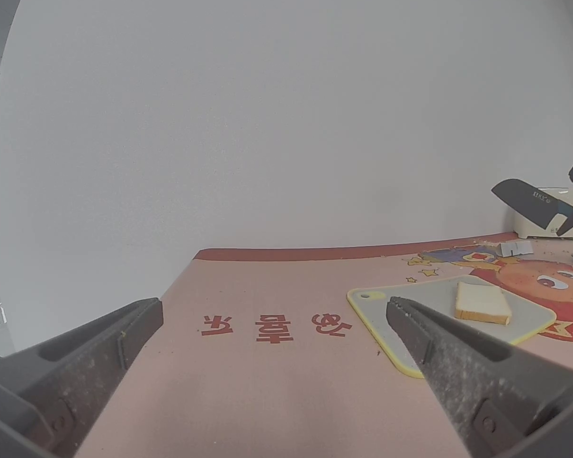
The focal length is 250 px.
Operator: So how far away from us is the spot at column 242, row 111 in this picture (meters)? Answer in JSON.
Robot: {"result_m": 0.582}
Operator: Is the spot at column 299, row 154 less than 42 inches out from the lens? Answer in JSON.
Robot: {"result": true}
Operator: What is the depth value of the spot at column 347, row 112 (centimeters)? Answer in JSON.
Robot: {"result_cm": 60.9}
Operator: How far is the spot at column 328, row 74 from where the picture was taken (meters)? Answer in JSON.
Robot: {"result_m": 0.586}
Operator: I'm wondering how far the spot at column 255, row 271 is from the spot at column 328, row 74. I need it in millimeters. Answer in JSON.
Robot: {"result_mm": 542}
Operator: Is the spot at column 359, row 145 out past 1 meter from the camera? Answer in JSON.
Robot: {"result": false}
